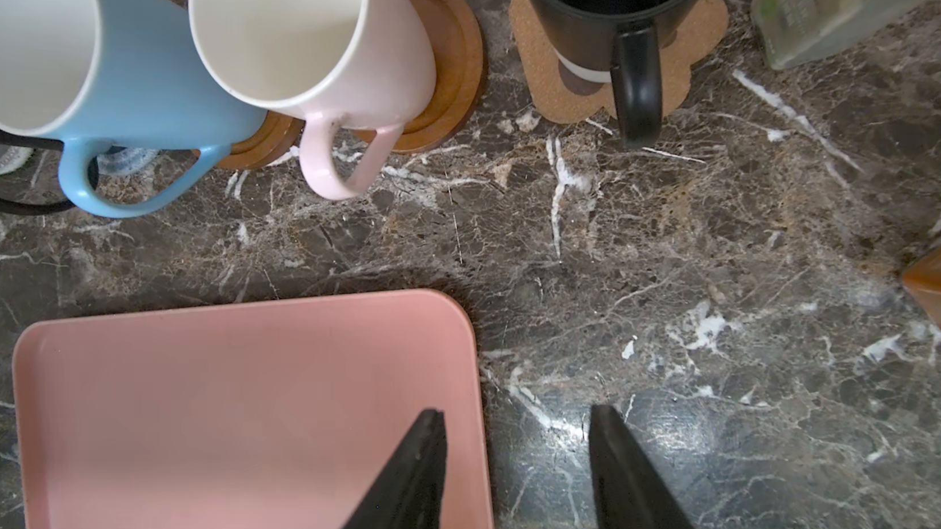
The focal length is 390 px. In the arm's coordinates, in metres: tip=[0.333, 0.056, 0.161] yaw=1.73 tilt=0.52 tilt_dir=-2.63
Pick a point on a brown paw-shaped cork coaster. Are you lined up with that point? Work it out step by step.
Brown paw-shaped cork coaster: pixel (699, 31)
Where the gripper would land: (560, 301)
Error right in the picture: about 0.081 m
Error up in the picture: about 0.150 m
Picture right, in the arm's axes = (cos(yaw), sin(yaw)) = (cos(1.73), sin(1.73)) = (-0.159, 0.987)
Picture up, in the arm's axes = (-sin(yaw), cos(yaw)) = (-0.987, -0.159)
Move = error right * picture right + error up * picture up = 0.081 * (-0.159, 0.987) + 0.150 * (-0.987, -0.159) = (-0.161, 0.056) m
Goal = tip + move = (0.333, 0.056) + (-0.161, 0.056) = (0.172, 0.112) m
Length of the move = sqrt((-0.161)^2 + 0.056^2) = 0.170 m
Lined up (within 0.02 m)? 0.170 >= 0.02, so no
